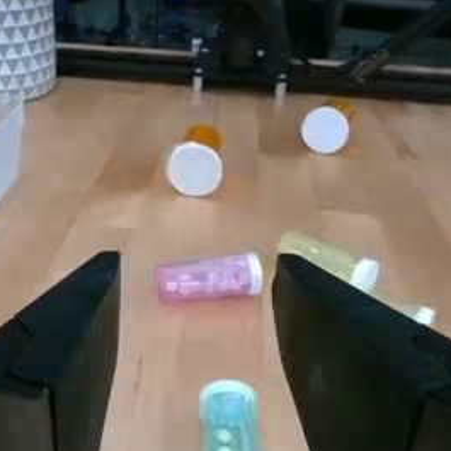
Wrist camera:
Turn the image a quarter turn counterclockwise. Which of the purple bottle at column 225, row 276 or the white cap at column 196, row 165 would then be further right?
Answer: the purple bottle
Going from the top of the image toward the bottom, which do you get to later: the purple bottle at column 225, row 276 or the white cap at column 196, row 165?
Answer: the purple bottle
